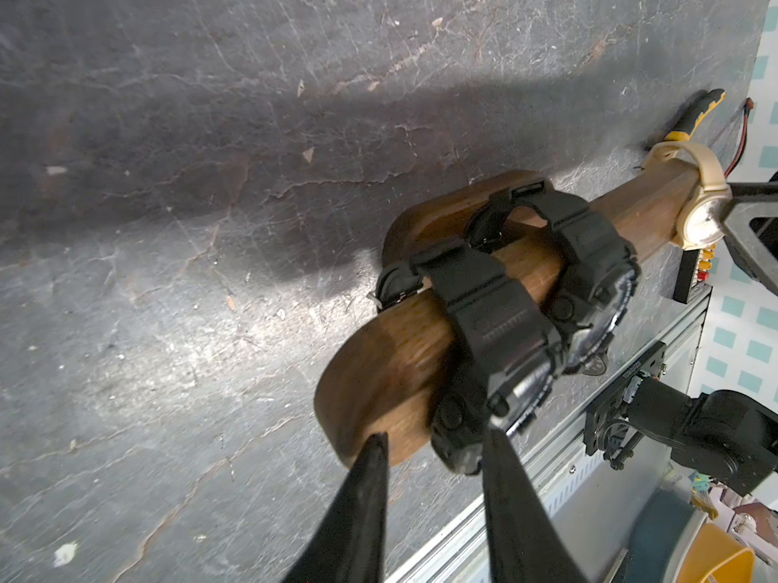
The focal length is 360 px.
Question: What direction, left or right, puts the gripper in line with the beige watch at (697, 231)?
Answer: Right

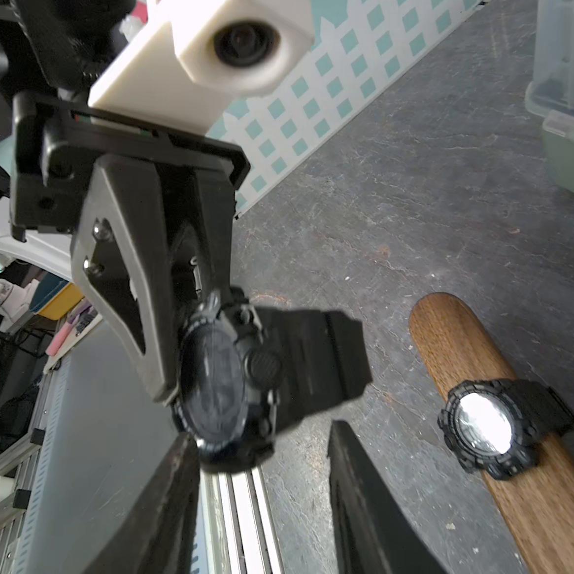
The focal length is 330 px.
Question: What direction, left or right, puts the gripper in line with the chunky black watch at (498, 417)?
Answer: Right

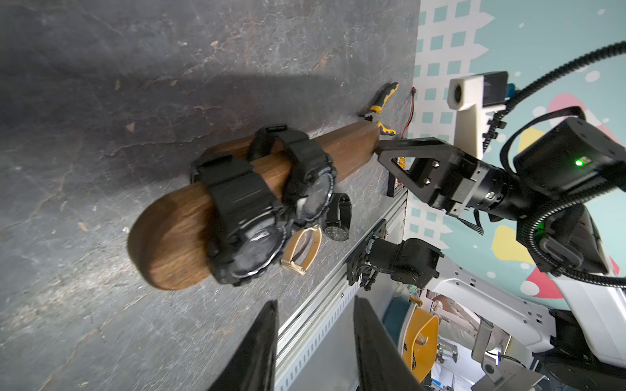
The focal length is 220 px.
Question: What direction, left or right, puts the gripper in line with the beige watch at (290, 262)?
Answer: Left

